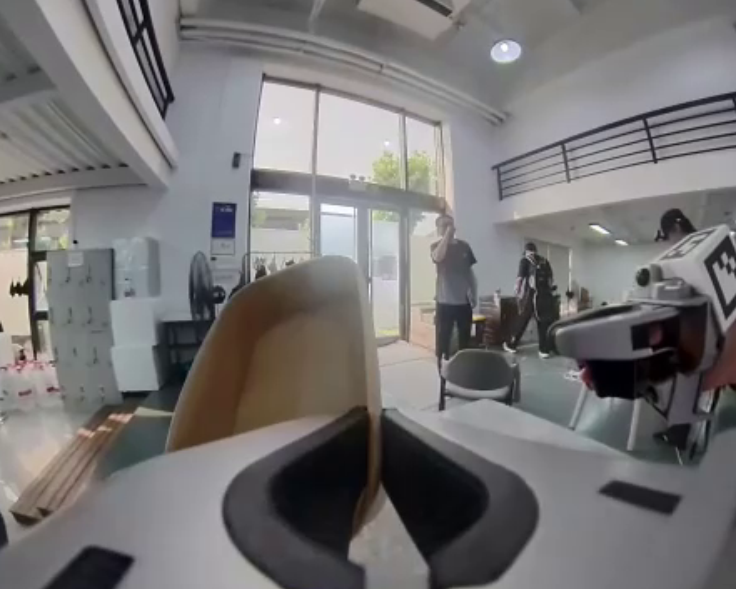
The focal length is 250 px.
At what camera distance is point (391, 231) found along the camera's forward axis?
433.0 centimetres

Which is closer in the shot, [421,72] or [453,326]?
[453,326]

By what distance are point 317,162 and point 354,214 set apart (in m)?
1.013

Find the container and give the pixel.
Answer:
(272,366)

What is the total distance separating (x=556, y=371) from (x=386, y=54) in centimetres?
581.1

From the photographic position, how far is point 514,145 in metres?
4.502

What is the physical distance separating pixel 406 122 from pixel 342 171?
189.3 centimetres

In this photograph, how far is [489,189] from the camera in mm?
4981

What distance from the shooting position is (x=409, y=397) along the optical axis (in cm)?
249.9

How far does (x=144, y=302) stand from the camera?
2.156 meters

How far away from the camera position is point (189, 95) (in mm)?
2489

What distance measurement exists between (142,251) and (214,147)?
1.633 m

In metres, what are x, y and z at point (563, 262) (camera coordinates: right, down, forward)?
(4.994, -0.789, 5.472)

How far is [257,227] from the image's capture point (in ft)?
10.778

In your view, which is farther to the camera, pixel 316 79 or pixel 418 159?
pixel 418 159

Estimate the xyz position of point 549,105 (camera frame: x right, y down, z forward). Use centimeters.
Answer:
(357.8, -370.7, 357.5)

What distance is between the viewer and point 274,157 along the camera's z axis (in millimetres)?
3335

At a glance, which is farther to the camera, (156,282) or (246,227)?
(246,227)
